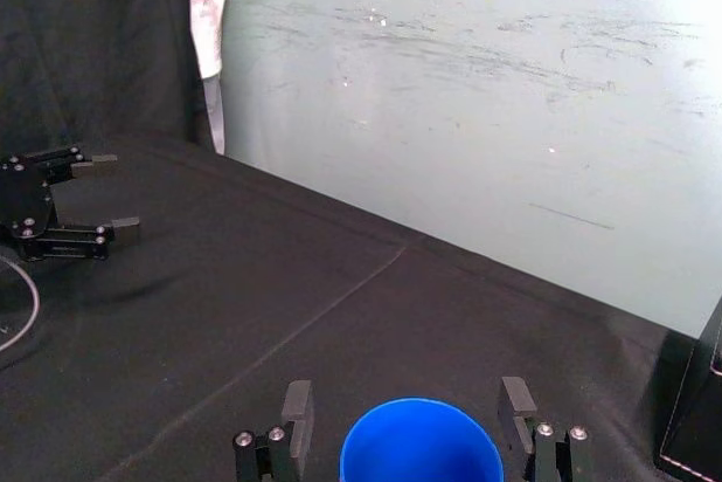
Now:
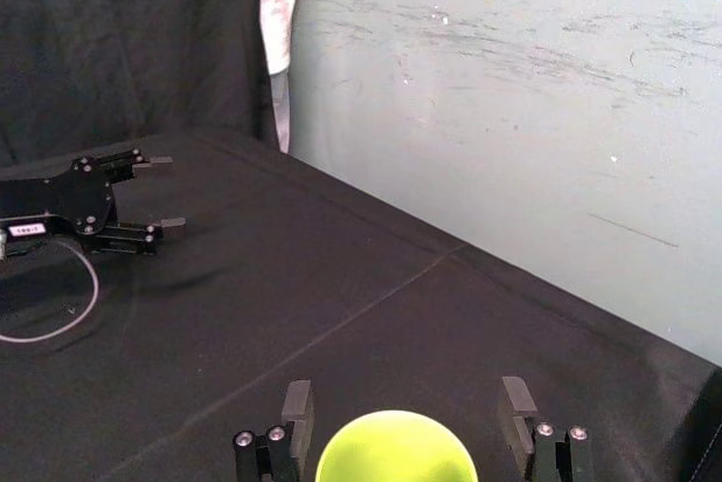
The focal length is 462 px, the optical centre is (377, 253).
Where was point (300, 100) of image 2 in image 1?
[234, 106]
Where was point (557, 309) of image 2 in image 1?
[521, 289]
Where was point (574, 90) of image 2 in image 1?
[511, 87]
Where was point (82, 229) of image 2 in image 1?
[20, 233]
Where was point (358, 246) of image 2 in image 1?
[317, 243]
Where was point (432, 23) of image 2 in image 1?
[370, 26]
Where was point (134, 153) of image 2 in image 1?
[73, 152]
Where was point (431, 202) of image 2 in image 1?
[377, 204]
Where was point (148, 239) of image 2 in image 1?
[100, 240]
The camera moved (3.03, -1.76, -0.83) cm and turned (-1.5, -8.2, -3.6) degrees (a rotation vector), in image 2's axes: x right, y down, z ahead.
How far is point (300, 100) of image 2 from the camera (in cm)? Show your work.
In image 1: (234, 106)
Lens distortion: small
With the camera's turn undone = (234, 106) rotated by (1.5, 8.2, 3.6) degrees = (312, 91)
Disparity in x = 312 - 300 = 12 px
Pixels from centre = 312 - 377 = -65 px
Depth = (focal length * move right - pixels from centre * move ahead) / disparity = (462 * 3.03 - (-65) * (-0.83)) / 12 = (1399.86 - 53.95) / 12 = 1345.91 / 12 = 112.2 cm
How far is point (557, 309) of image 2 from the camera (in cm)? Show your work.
In image 1: (521, 289)
Lens distortion: small
With the camera's turn undone = (521, 289) rotated by (1.5, 8.2, 3.6) degrees = (595, 290)
Disparity in x = 595 - 557 = 38 px
Pixels from centre = 595 - 377 = 218 px
Depth = (focal length * move right - pixels from centre * move ahead) / disparity = (462 * 3.03 - 218 * (-0.83)) / 38 = (1399.86 - (-180.94)) / 38 = 1580.8 / 38 = 41.6 cm
